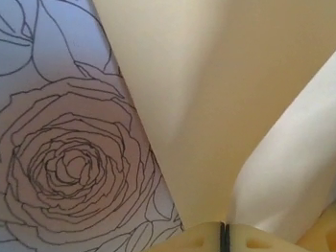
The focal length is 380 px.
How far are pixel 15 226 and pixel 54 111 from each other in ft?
0.084

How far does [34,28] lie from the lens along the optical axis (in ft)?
0.243

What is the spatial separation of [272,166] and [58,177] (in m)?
0.053

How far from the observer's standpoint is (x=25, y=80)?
76 mm

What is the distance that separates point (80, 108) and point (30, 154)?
0.044ft

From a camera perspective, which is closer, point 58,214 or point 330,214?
point 58,214

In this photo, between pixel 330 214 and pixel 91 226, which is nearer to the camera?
pixel 91 226

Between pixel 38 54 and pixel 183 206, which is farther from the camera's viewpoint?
pixel 183 206

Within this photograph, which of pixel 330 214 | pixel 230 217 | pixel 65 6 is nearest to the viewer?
pixel 65 6

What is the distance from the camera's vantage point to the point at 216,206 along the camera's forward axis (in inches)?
3.90

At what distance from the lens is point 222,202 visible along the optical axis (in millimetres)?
99

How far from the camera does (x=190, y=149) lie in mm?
94

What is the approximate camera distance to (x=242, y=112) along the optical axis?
0.305 feet

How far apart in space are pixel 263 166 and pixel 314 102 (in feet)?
0.072

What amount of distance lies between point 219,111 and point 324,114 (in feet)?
0.100

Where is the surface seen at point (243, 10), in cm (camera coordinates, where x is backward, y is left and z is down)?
(-8.7, -1.8, -2.8)

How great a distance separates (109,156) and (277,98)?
4.3 cm

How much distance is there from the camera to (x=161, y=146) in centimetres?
9.1

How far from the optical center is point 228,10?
0.285 feet

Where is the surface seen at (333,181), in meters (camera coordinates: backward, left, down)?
(-0.116, -0.054, 0.018)

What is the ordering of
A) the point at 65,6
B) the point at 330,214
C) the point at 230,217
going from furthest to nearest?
the point at 330,214, the point at 230,217, the point at 65,6

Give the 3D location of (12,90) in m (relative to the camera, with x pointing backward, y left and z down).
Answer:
(-0.076, 0.030, -0.007)

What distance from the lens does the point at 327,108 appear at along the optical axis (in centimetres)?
9.8
